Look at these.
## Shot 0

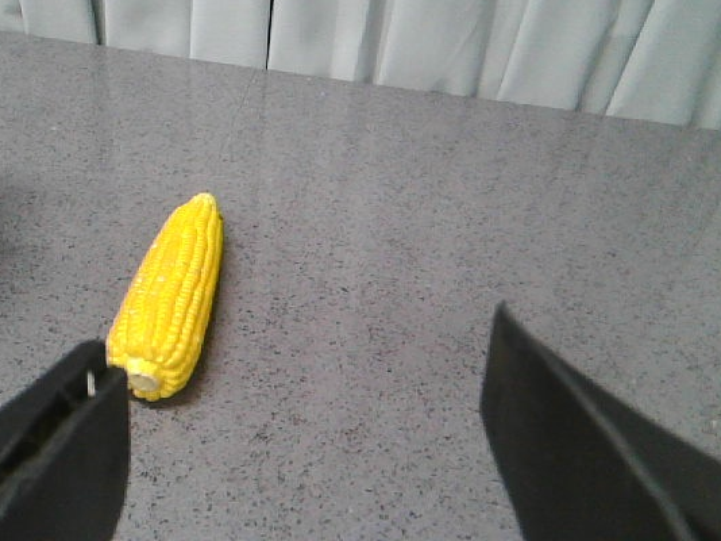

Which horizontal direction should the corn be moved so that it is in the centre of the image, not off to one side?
right
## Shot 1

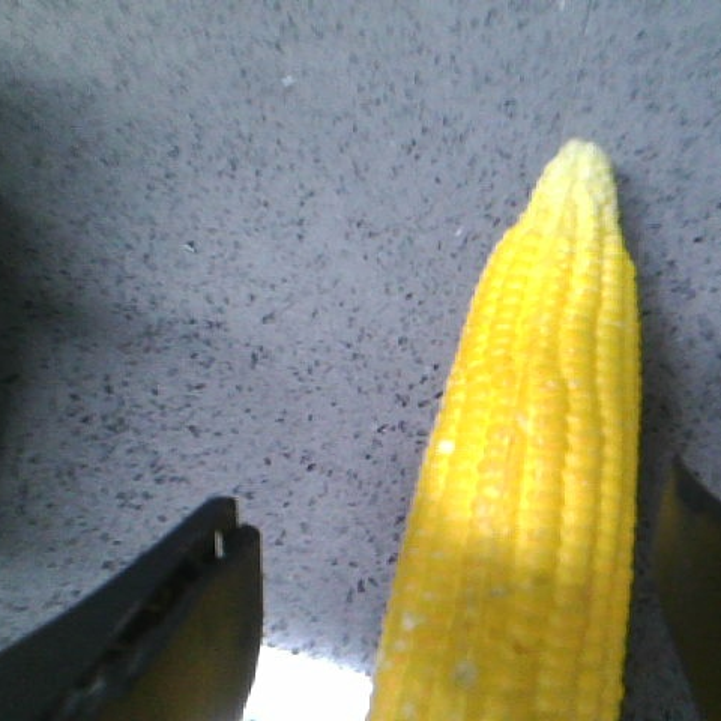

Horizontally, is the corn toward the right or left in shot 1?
right
